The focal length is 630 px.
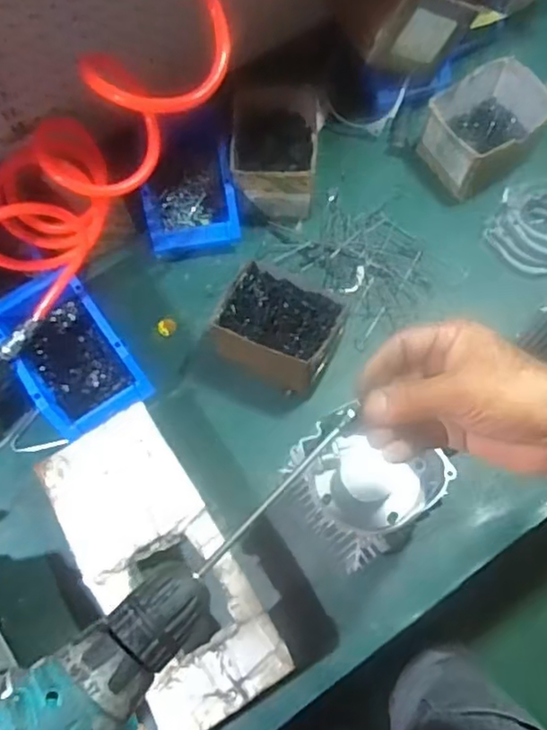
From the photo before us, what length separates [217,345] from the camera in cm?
77.3

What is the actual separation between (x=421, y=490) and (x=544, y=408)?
231mm

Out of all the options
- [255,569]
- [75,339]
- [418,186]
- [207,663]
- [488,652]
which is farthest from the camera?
[488,652]

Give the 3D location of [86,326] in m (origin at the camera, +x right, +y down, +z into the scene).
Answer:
(-0.232, -0.048, 0.796)

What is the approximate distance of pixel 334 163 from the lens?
878mm

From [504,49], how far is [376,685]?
107.5cm

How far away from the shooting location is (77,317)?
796 millimetres

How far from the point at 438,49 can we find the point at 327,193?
23.4 cm

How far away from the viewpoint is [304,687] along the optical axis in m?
0.67

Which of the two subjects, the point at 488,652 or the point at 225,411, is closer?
the point at 225,411

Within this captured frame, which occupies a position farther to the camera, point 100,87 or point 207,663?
point 207,663

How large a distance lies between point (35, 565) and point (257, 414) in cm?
30.7

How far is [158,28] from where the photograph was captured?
80.8 centimetres

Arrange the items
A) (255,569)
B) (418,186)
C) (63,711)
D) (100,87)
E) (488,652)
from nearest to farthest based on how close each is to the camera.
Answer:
(63,711) < (100,87) < (255,569) < (418,186) < (488,652)

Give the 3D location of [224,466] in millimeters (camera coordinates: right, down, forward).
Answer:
(-59, 124, 774)

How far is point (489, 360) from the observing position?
377 mm

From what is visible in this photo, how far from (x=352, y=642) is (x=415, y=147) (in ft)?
2.16

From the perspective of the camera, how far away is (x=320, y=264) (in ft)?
2.75

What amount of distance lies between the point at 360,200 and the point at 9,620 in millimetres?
674

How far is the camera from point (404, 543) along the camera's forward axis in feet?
2.36

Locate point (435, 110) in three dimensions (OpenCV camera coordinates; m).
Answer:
(0.209, -0.327, 0.800)

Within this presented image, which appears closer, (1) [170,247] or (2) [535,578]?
(1) [170,247]

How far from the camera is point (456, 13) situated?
0.80m
